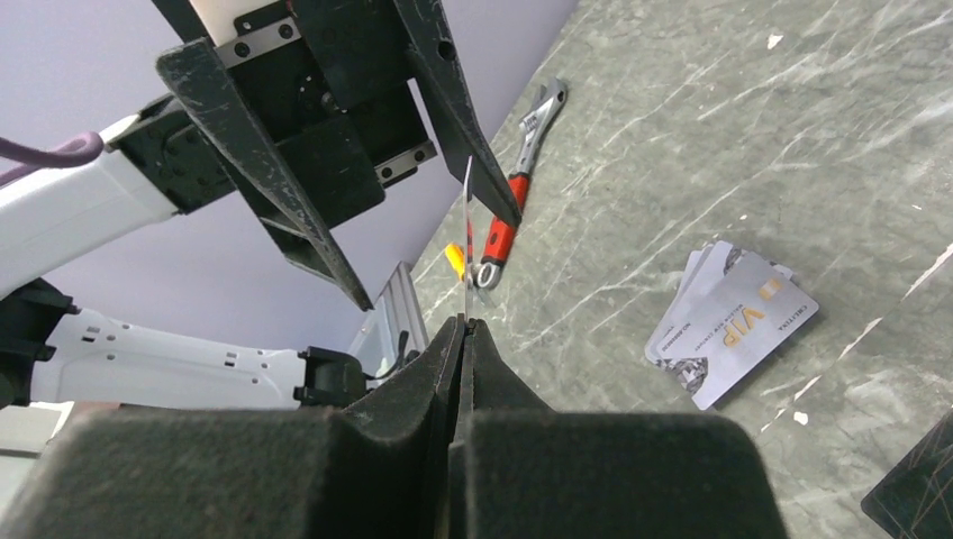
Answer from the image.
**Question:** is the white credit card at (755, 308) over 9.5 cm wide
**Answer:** Nope.

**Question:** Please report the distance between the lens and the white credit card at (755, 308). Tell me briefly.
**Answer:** The white credit card at (755, 308) sits about 28 cm away.

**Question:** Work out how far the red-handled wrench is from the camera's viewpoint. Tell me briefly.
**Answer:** Around 55 cm.

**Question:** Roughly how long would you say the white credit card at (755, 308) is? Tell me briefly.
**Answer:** My estimate is 8 cm.

